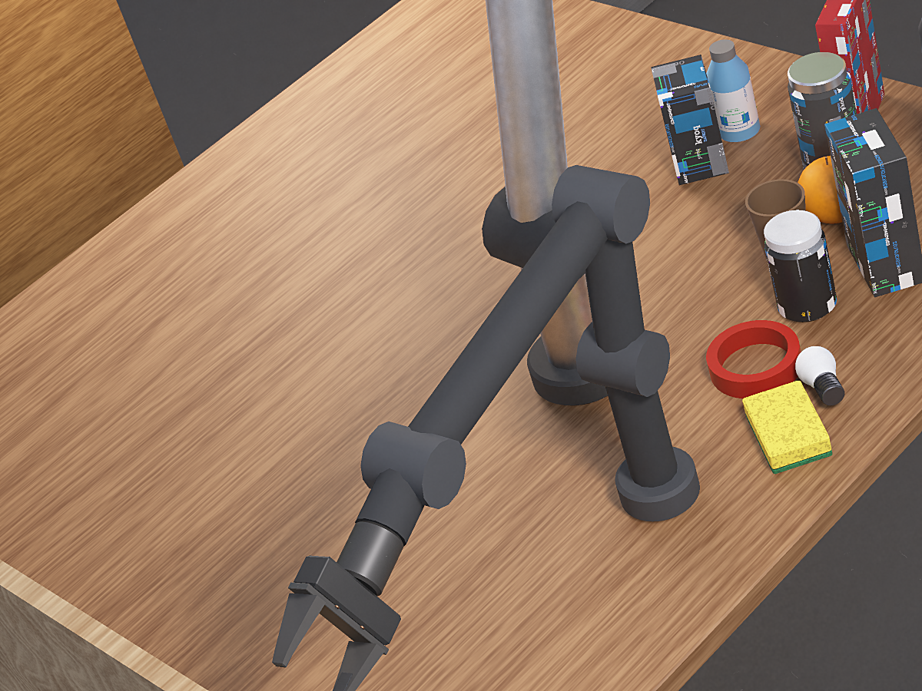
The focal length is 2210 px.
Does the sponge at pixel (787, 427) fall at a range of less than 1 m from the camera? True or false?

False.

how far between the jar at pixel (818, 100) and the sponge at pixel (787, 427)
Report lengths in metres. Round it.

~0.4 m.

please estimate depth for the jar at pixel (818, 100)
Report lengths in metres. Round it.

~2.5 m.

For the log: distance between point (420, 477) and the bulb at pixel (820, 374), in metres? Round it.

~0.6 m.

